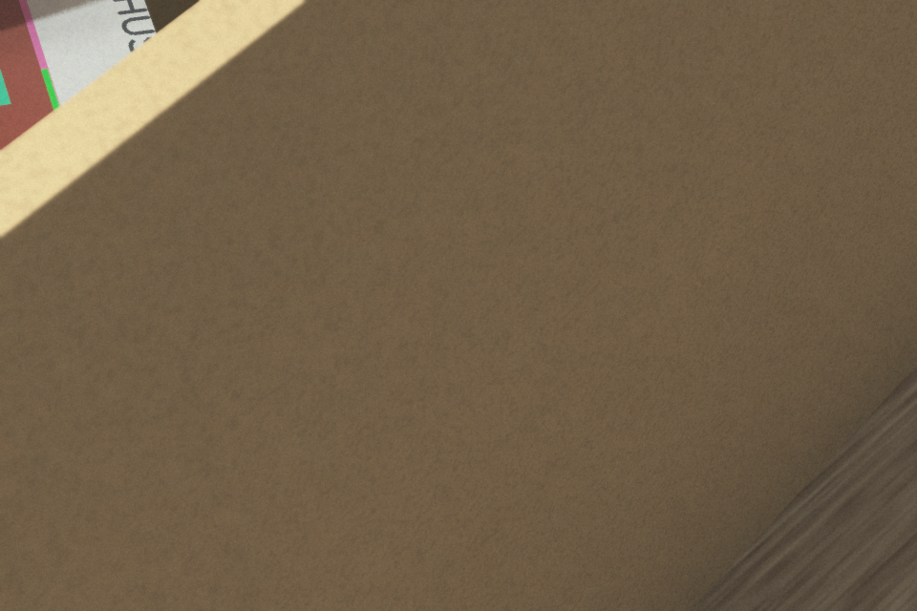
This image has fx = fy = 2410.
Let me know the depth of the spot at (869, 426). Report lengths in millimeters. 493
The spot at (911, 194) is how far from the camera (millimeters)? 445
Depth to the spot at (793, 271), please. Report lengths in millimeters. 415
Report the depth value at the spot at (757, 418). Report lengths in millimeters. 439
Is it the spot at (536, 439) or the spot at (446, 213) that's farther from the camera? spot at (536, 439)
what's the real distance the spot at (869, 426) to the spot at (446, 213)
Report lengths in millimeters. 212
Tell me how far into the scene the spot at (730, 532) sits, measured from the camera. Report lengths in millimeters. 460
